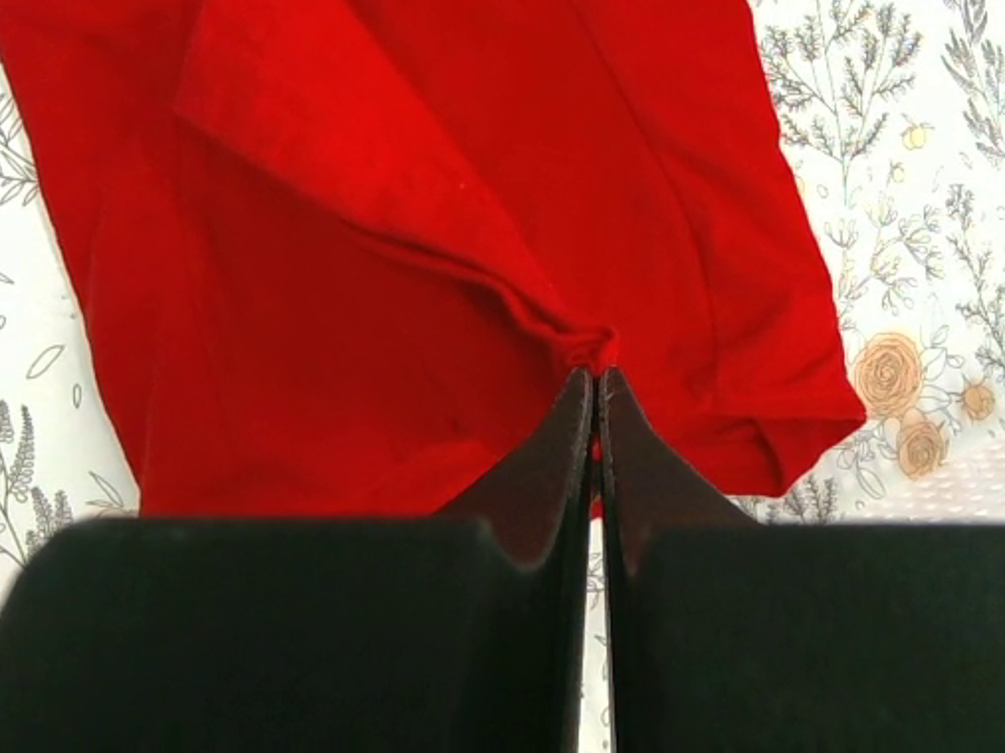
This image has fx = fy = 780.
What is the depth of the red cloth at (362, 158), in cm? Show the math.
Physical size ≈ 25.1 cm
Edge pixels: (36, 158), (781, 158)
Size in pixels = 781 - 36 = 745 px
Depth = focal length × physical size / size in pixels = 780 × 25.1 / 745 = 26.3 cm
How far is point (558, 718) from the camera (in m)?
0.069
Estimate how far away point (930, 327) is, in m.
0.356
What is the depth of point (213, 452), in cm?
23.5
